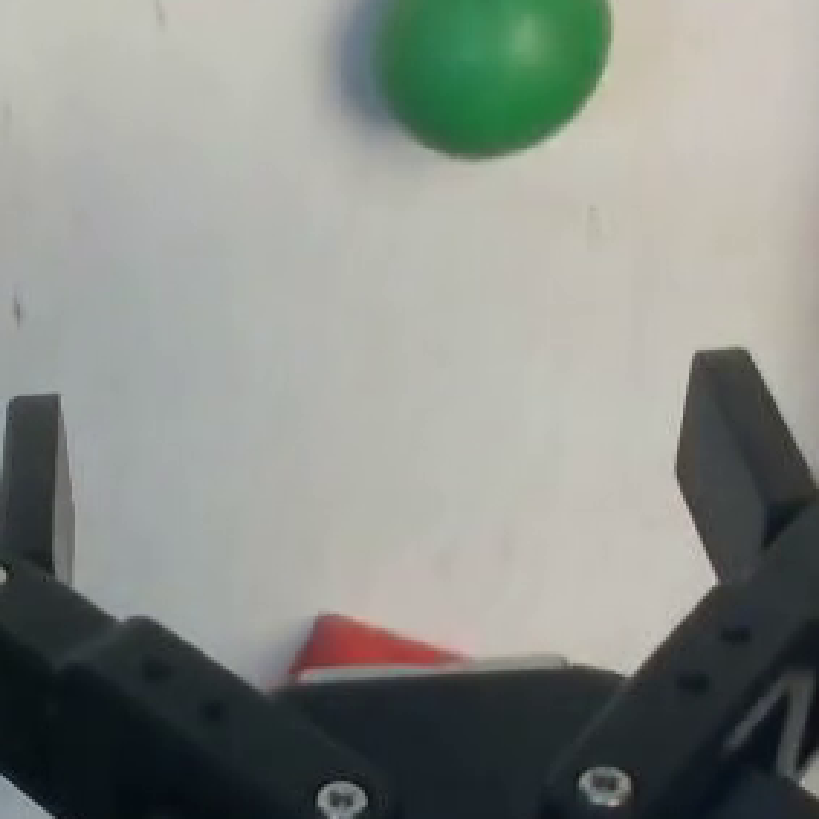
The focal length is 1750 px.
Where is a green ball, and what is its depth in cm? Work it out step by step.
Location: (493, 36)
Edges: (377, 44), (609, 44)
Apparent span = 609 − 377 = 232 px
Actual span ≈ 4.3 cm
Depth = focal length × actual span / apparent span = 1750 × 4.3 / 232 = 32.4 cm
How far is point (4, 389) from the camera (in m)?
0.400
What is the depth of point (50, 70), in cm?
35.7
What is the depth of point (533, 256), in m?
0.387
